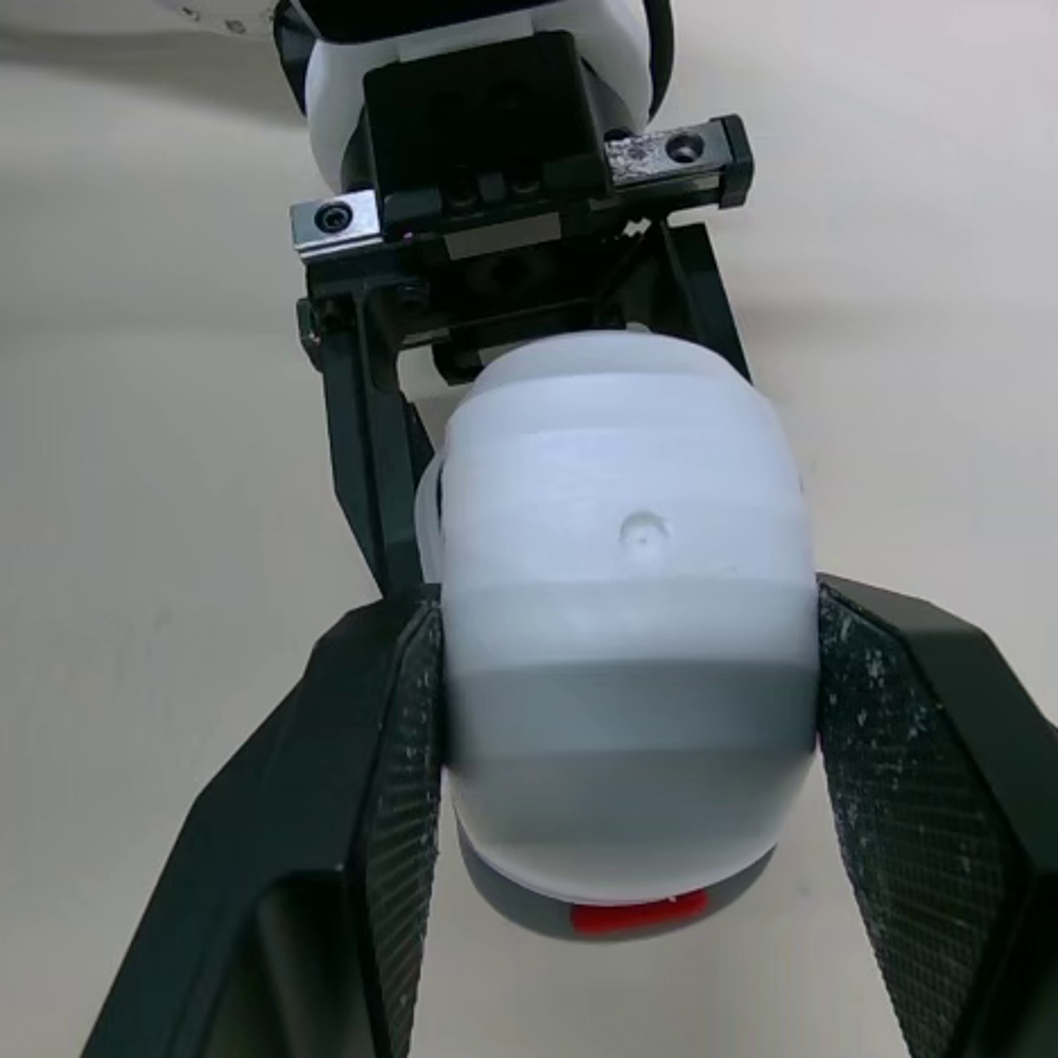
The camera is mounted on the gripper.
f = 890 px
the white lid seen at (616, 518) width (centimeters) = 3.9
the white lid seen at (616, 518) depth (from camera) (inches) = 3.5
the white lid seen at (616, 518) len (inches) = 2.6
